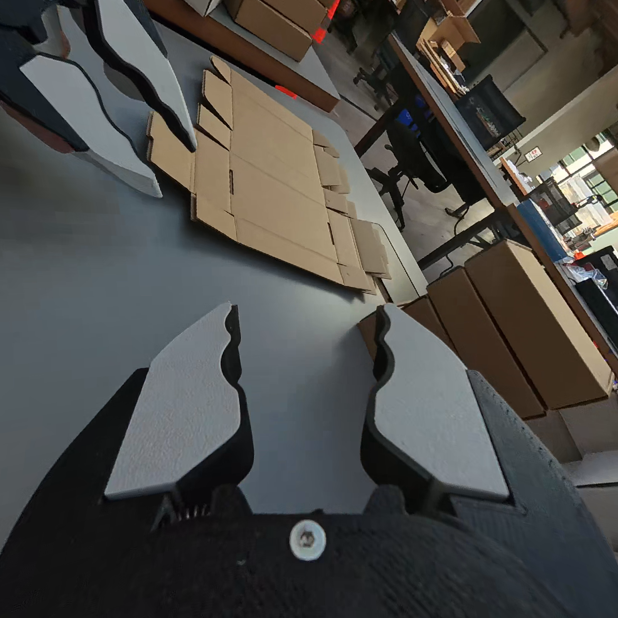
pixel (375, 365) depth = 10.6 centimetres.
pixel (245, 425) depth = 7.3 centimetres.
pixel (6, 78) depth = 15.3 centimetres.
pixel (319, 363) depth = 30.3 centimetres.
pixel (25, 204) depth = 20.4 centimetres.
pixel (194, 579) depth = 4.3 centimetres.
